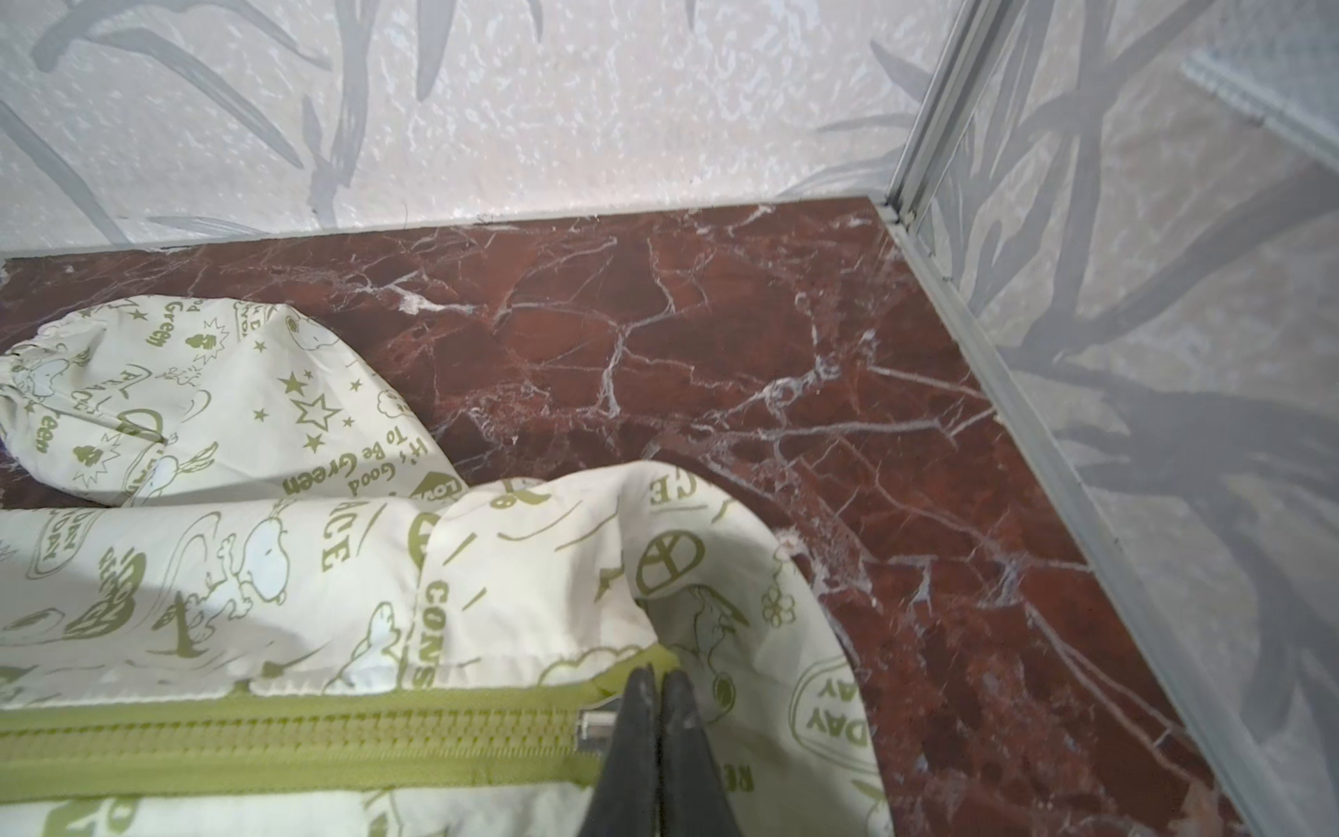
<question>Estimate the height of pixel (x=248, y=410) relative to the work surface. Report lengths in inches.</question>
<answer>2.0</answer>
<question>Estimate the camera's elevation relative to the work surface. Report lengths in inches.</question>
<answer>10.8</answer>
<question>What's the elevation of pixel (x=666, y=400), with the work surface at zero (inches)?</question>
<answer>0.0</answer>
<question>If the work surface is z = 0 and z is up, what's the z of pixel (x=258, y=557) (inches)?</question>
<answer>5.0</answer>
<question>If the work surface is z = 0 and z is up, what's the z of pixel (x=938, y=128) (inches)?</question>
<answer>2.1</answer>
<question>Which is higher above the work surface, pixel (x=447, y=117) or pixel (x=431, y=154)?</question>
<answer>pixel (x=447, y=117)</answer>
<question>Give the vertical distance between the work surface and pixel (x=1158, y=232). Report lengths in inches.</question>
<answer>3.6</answer>
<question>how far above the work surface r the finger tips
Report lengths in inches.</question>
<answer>6.6</answer>
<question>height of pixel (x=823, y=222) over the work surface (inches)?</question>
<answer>0.0</answer>
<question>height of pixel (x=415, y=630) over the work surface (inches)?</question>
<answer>5.6</answer>
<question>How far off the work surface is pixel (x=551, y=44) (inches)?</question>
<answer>4.6</answer>
